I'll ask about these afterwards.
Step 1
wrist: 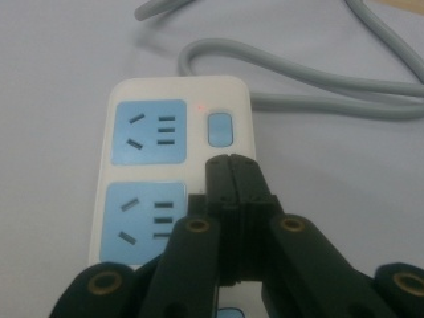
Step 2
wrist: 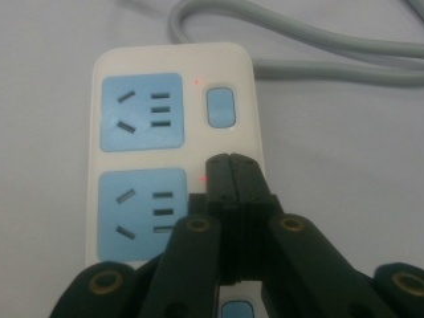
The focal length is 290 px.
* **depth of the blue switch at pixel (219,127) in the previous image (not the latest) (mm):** 135
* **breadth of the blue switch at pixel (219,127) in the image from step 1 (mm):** 11
